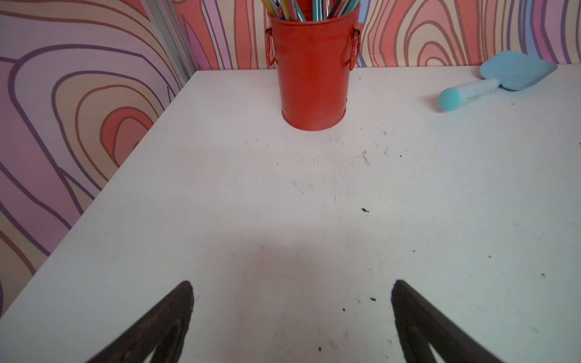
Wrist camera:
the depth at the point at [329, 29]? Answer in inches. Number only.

7.5

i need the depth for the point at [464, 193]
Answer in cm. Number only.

19.9

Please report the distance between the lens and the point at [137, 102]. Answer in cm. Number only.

33.4

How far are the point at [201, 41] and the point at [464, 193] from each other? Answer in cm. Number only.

48.4

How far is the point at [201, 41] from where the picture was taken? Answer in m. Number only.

0.402

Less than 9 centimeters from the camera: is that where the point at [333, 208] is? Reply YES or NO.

NO

